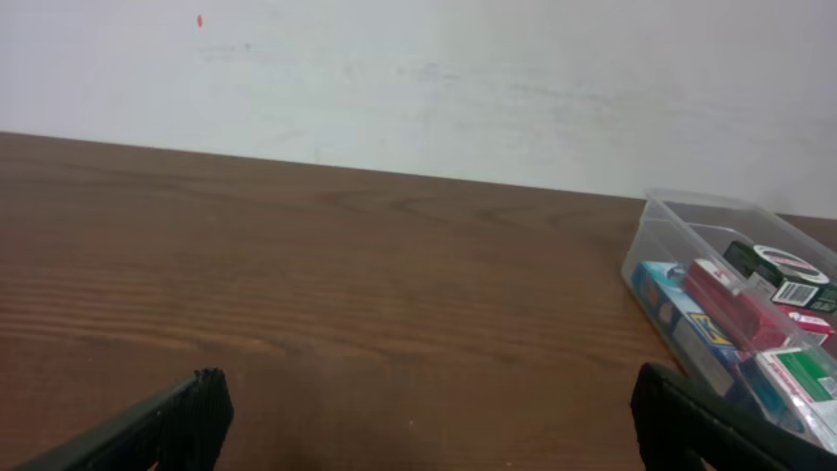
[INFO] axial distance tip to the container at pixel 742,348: 17.1 centimeters
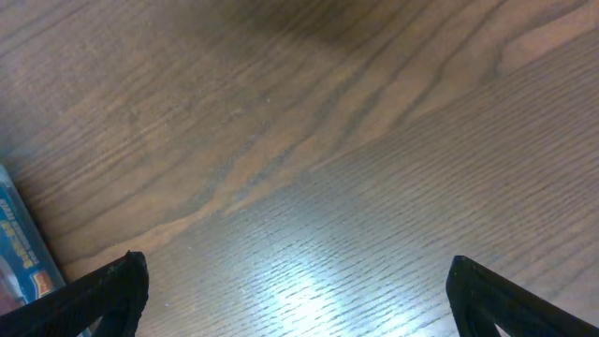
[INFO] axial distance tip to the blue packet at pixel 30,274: 10.7 centimeters
